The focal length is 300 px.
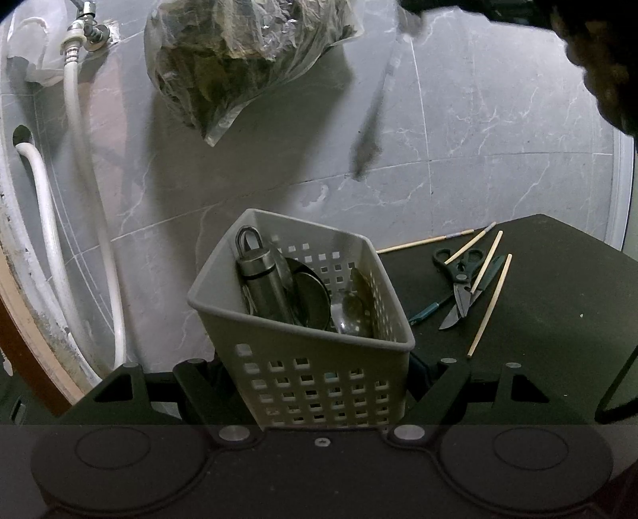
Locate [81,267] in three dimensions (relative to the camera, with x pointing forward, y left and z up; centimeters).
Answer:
(38.5, 41.0, 1.0)

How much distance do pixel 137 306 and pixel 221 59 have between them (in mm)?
414

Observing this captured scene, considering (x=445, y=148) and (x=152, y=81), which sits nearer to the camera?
(x=152, y=81)

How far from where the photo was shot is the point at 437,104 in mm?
405

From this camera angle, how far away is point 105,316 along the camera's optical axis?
1.421 ft

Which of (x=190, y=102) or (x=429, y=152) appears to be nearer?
(x=190, y=102)

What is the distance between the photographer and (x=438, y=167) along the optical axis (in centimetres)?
45.3

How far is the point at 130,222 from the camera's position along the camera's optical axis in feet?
1.259

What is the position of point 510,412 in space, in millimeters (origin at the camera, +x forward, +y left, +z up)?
(61, -49, -36)

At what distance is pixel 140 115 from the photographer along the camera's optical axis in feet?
1.055

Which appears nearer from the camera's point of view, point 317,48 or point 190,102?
point 190,102

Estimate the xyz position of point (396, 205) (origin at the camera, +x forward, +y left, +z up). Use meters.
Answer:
(0.467, -0.120, 0.111)

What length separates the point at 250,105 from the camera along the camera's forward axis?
1.168ft

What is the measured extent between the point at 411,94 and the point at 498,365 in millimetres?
398

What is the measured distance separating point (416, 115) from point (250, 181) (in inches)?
10.91

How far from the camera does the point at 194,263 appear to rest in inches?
17.17

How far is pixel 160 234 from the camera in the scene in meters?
0.404

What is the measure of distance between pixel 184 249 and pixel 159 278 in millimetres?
68

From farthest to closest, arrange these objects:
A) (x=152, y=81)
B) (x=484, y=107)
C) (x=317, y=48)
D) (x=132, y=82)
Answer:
1. (x=484, y=107)
2. (x=132, y=82)
3. (x=317, y=48)
4. (x=152, y=81)

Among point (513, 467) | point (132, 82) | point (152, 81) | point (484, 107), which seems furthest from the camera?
point (484, 107)

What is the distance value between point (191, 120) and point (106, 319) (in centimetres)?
39.4

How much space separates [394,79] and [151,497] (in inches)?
19.59

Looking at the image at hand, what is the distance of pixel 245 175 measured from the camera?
39.9 centimetres
